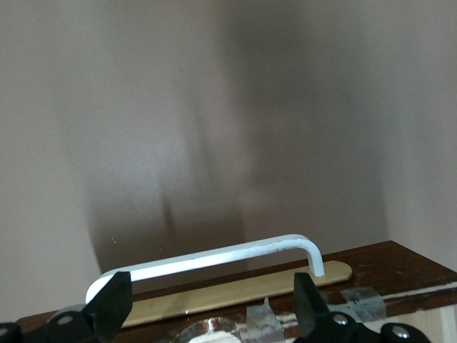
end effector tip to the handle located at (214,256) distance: 2.8cm.
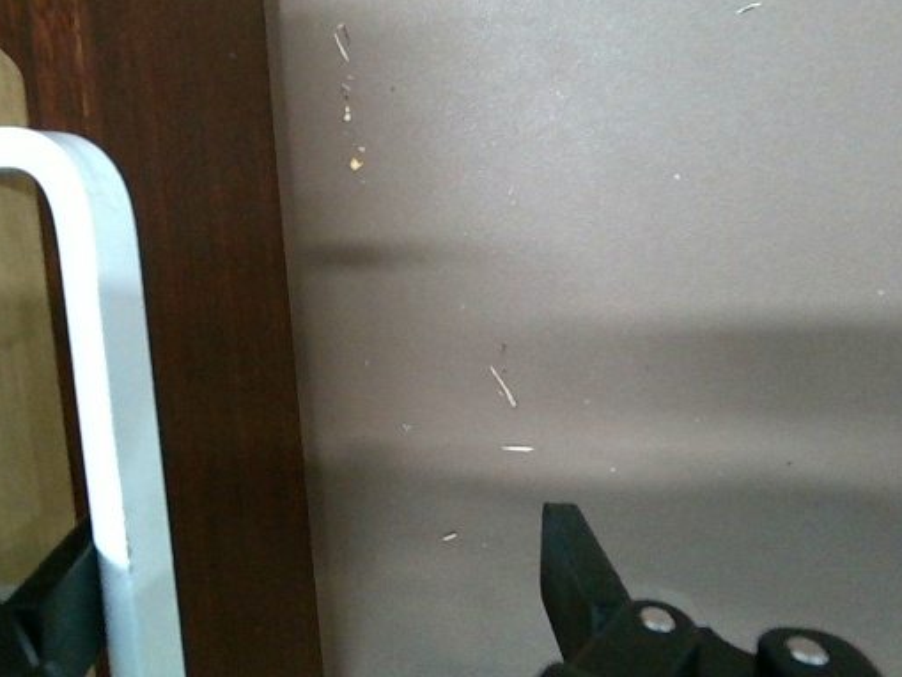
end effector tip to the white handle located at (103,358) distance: 7.3cm.
